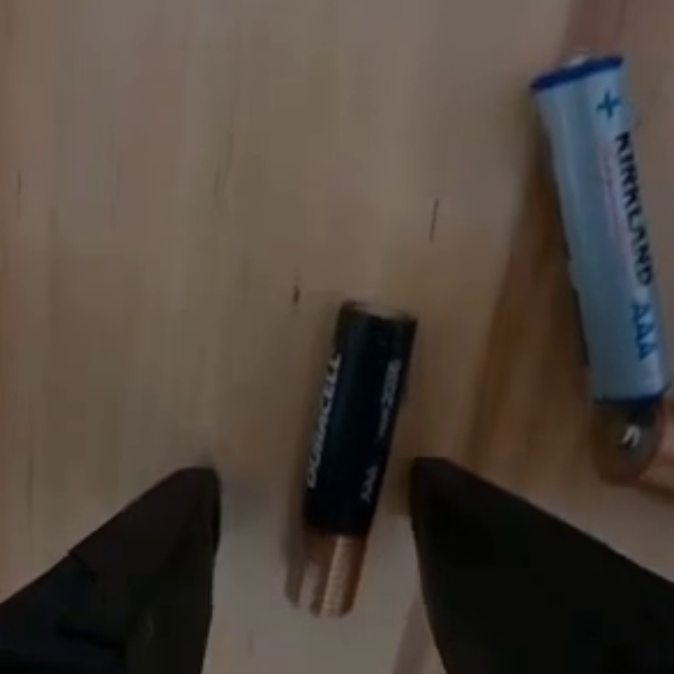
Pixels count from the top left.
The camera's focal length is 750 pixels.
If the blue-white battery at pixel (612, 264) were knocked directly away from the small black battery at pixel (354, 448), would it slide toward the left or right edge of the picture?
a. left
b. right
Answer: b
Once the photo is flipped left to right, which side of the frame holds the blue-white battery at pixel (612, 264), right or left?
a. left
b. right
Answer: a
